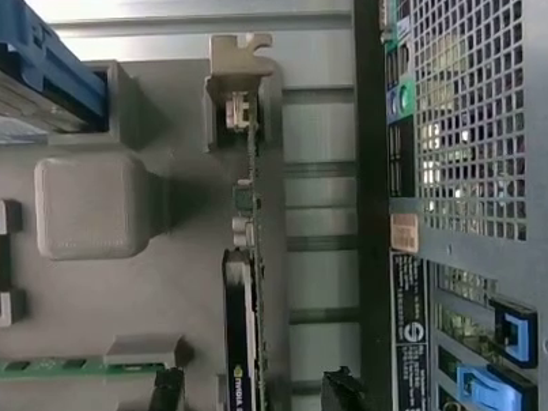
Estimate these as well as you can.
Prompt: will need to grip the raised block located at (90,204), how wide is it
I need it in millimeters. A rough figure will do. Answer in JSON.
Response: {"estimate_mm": 30}

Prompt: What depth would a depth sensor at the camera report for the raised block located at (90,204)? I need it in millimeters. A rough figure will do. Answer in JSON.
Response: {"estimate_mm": 145}

